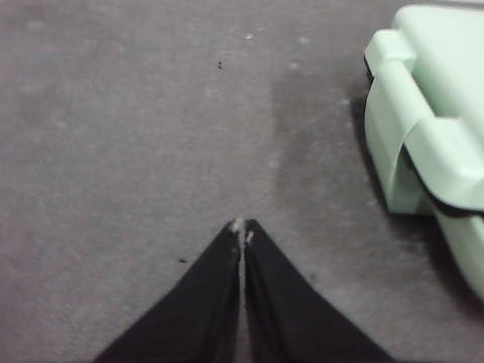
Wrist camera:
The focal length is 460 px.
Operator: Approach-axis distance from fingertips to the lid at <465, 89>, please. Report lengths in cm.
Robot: 14.8 centimetres.
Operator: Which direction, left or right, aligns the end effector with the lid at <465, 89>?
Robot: Right.
